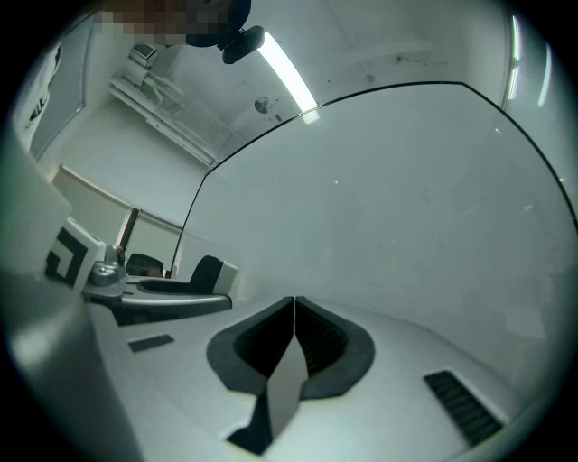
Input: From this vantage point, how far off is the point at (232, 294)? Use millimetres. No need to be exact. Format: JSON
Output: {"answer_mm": 227}
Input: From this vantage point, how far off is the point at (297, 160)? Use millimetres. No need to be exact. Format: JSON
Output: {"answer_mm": 279}
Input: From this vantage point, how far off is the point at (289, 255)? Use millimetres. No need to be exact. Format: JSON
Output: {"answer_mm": 198}
